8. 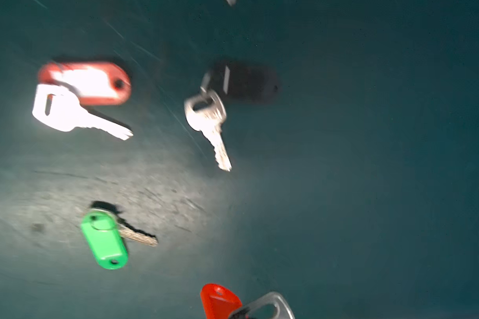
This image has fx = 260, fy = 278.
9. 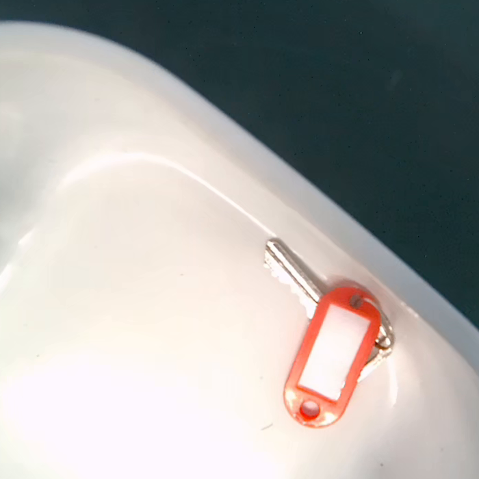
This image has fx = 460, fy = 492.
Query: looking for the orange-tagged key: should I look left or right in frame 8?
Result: left
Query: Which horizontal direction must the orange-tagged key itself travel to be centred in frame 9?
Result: left
